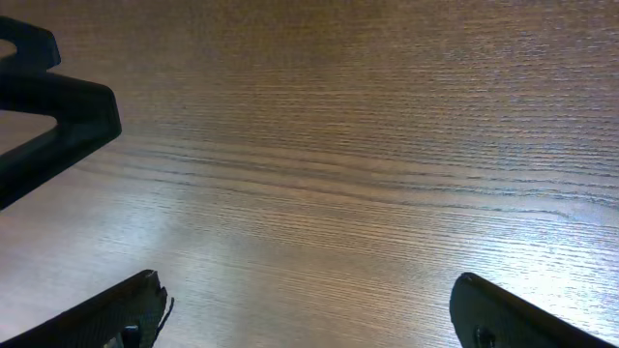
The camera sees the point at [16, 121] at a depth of 11.4 in.
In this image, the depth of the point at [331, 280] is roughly 9.3 in.
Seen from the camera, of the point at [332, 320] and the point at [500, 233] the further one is the point at [332, 320].
